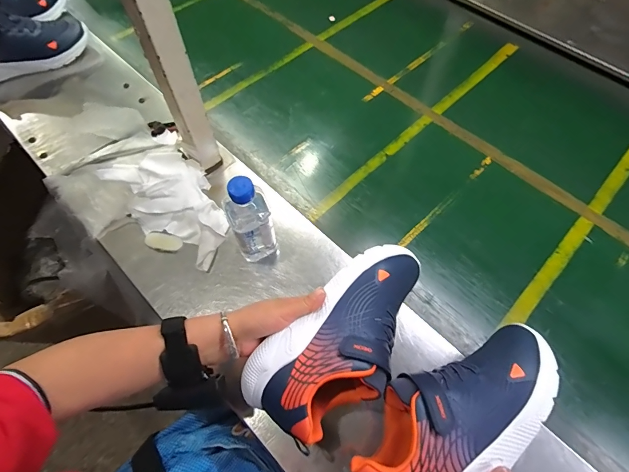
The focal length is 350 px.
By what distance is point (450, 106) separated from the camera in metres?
0.758

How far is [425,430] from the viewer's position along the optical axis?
32.9 centimetres

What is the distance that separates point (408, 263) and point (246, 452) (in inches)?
12.55

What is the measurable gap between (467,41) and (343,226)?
641mm

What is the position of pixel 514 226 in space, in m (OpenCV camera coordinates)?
(0.352, -0.018, 0.621)

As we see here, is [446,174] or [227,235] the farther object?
[446,174]

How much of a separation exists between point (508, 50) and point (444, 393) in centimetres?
84.7

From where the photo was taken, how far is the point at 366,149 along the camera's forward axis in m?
0.705

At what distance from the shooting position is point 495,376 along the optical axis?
369 millimetres

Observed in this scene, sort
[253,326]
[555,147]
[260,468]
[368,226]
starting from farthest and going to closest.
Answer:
[555,147] > [368,226] > [260,468] > [253,326]

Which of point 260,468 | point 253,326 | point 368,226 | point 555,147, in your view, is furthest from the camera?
point 555,147

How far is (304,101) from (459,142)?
337 millimetres

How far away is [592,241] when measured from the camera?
1.988 feet

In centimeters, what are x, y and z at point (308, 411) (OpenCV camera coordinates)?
(-0.6, 17.1, 34.3)

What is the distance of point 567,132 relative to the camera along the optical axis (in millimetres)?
745

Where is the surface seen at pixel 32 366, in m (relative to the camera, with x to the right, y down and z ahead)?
(-0.249, 0.115, 0.311)

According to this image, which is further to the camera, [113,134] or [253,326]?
[113,134]

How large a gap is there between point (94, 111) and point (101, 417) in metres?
0.924

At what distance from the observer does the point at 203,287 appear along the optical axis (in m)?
0.529

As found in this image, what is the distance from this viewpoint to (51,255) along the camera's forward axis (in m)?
0.905

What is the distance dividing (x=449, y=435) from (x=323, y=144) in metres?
0.534

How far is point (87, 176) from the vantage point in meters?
0.590

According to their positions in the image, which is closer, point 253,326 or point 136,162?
point 253,326
